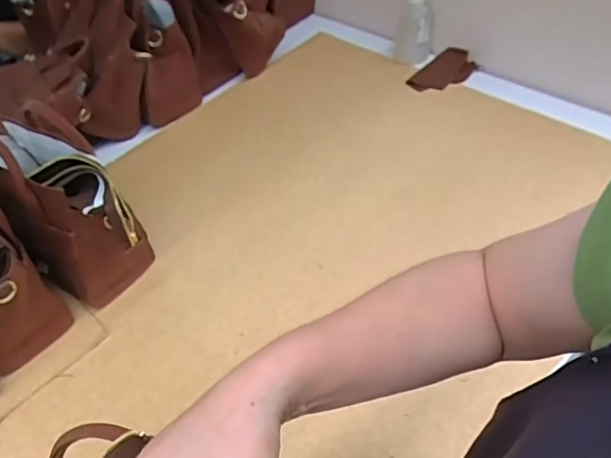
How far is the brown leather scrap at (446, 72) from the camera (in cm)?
99.6
